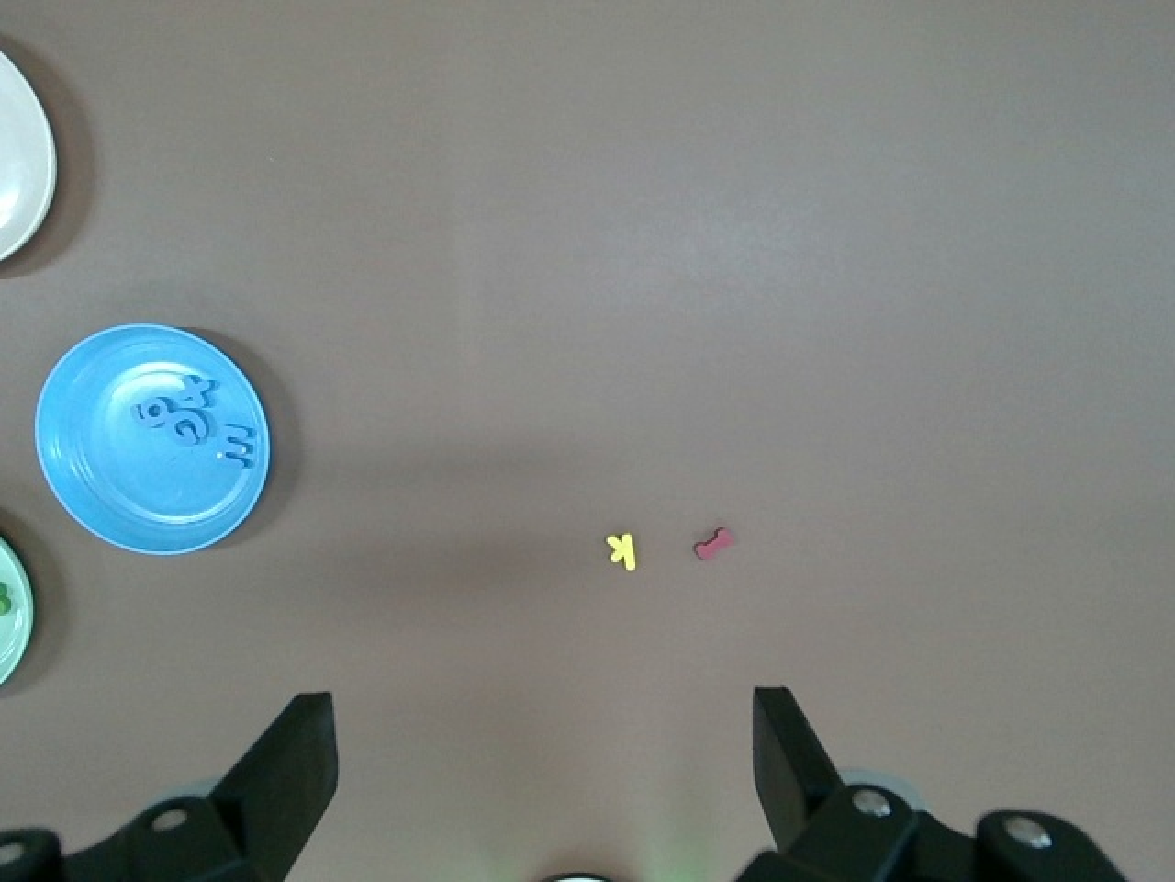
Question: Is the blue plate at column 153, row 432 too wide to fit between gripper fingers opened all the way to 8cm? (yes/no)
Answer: Yes.

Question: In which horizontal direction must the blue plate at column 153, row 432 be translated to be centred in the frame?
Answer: right

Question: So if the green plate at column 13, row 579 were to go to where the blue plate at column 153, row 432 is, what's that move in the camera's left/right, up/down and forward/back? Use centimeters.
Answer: right: 13.1, up: 13.0, back: 1.2

